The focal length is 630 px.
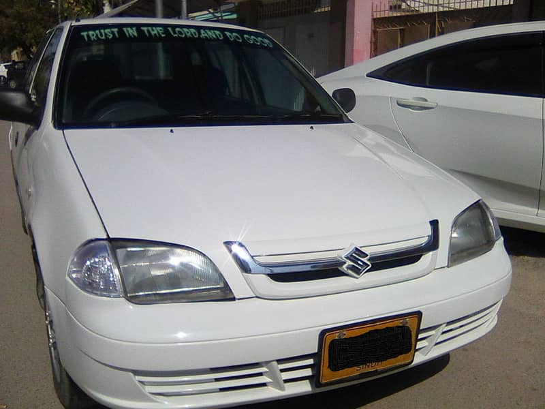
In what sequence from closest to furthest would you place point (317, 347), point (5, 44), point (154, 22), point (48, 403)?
point (317, 347), point (48, 403), point (154, 22), point (5, 44)

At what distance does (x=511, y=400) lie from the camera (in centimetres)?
263

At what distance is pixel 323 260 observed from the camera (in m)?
2.09

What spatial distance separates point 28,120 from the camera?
10.3 ft

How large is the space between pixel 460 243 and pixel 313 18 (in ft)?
42.1

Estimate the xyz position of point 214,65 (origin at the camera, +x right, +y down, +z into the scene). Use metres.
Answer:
(-0.33, -0.78, 3.54)

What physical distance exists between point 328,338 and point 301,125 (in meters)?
1.42

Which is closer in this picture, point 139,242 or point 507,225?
point 139,242

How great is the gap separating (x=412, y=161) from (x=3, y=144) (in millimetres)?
9831

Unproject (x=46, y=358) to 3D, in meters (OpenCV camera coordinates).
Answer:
(-1.07, 0.73, 2.96)

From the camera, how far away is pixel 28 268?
4.16 meters

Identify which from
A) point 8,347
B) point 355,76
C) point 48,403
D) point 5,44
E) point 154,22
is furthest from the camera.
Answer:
point 5,44

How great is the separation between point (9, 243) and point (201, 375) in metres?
3.29

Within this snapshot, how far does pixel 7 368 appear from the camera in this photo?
284 centimetres

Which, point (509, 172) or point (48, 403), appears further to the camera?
point (509, 172)

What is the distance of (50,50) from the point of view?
3807mm

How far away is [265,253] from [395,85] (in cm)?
288

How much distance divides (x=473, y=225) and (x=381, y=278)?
601mm

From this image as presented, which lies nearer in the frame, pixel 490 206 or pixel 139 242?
pixel 139 242

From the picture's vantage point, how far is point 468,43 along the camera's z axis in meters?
4.36

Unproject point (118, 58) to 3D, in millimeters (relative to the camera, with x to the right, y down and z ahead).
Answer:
(-832, -784, 3373)

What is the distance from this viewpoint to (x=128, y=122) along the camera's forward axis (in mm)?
2980

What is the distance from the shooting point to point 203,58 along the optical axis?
139 inches
